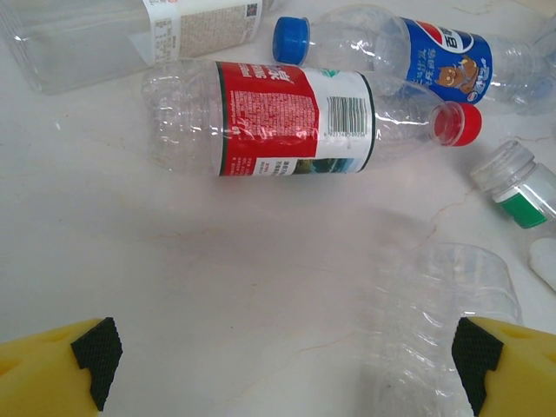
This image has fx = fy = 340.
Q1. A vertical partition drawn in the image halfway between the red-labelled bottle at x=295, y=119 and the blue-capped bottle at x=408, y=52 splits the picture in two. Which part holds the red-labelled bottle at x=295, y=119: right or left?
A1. left

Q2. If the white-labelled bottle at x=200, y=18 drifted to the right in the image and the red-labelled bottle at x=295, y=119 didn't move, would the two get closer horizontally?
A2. yes

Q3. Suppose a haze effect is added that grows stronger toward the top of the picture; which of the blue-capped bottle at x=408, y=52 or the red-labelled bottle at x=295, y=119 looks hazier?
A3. the blue-capped bottle

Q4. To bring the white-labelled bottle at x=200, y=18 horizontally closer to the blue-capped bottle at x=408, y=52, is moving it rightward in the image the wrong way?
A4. no

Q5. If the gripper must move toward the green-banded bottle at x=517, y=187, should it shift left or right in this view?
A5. right

